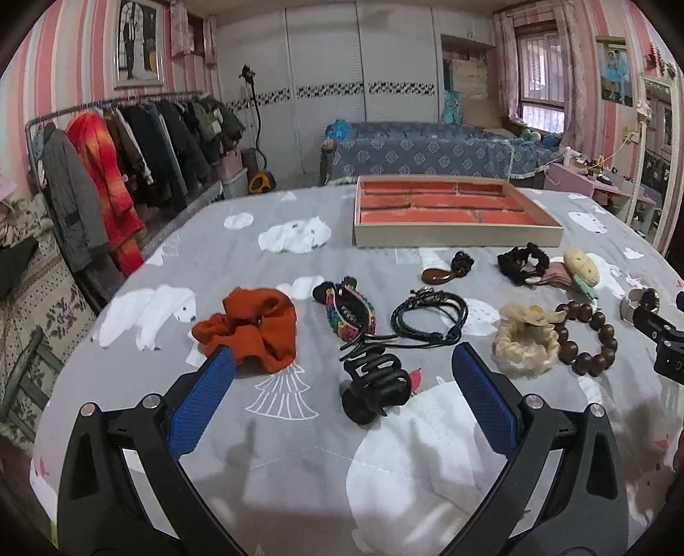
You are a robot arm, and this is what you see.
Is the spot at pixel (x=376, y=171) nearer the camera than the bedspread at (x=299, y=462), or is it the reverse? If something is missing from the image, reply not visible. -> The bedspread at (x=299, y=462)
